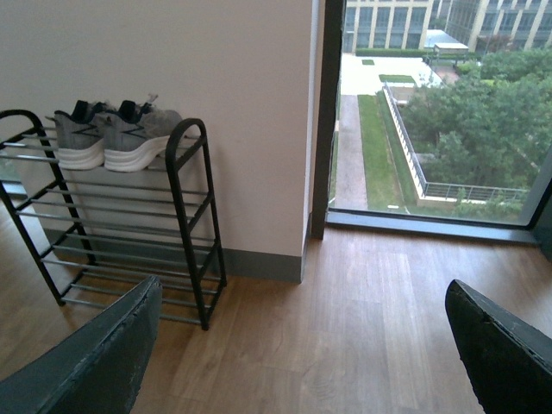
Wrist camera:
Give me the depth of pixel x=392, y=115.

119.5 cm.

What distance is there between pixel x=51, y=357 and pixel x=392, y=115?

126.8 cm.

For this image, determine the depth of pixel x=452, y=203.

132.9 cm.

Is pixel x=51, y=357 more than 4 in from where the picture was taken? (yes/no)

No.

